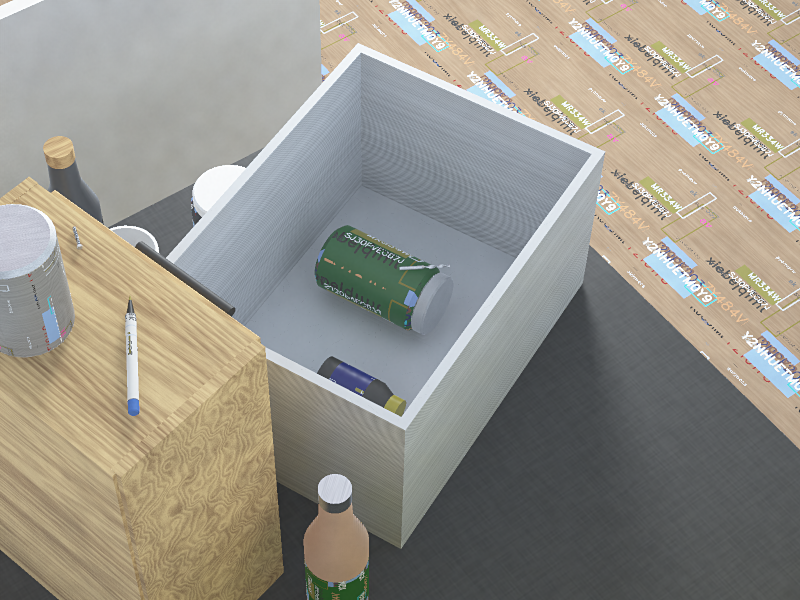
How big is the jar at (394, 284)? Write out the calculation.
Physical size ≈ 15.0 cm
Opposite edges: (322, 249), (445, 310)
Size in pixels = sqrt((445 - 322)^2 + (310 - 249)^2) = 137 px
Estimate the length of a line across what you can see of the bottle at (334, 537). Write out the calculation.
Physical size ≈ 5.8 cm
Opposite edges: (304, 537), (368, 537)
Size in pixels = 368 - 304 = 64 px
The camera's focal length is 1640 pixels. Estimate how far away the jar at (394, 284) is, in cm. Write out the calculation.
Depth = focal length * physical size / size in pixels = 1640 * 15.0 / 137 = 179.6 cm
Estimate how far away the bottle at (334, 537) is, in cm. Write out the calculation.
Depth = focal length * physical size / size in pixels = 1640 * 5.8 / 64 = 148.6 cm
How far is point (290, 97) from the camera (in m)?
2.321
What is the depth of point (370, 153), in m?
1.891
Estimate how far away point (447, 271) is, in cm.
186.9
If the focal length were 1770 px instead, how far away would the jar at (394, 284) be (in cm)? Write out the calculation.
Depth = focal length * physical size / size in pixels = 1770 * 15.0 / 137 = 193.8 cm
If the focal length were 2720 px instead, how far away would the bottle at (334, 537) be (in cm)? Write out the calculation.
Depth = focal length * physical size / size in pixels = 2720 * 5.8 / 64 = 246.5 cm
